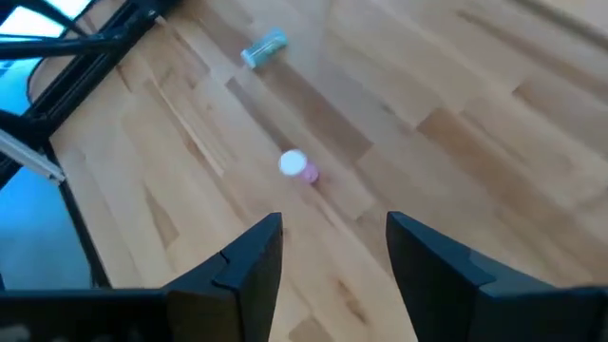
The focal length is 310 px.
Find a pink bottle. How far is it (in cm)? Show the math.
Position in the image: (296, 166)
Edge pixels: (296, 177), (304, 153)
Size in pixels = sqrt((304 - 296)^2 + (177 - 153)^2) = 25 px
Physical size: about 2.5 cm
Depth = focal length * physical size / size in pixels = 310 * 2.5 / 25 = 31.0 cm
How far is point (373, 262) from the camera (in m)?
0.328
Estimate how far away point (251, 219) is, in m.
0.387
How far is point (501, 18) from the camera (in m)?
0.341
